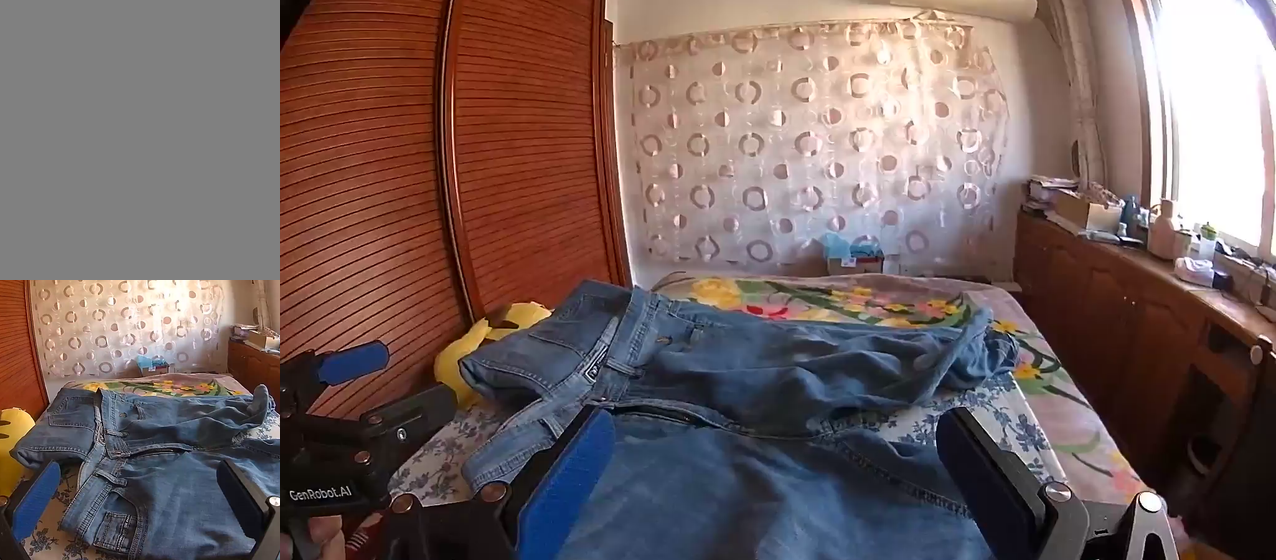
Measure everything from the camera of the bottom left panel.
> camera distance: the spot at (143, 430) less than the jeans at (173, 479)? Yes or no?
no
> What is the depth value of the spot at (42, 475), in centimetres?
8.6 cm, roughly.
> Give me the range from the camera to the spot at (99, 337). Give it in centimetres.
Looks like 192.2 cm.
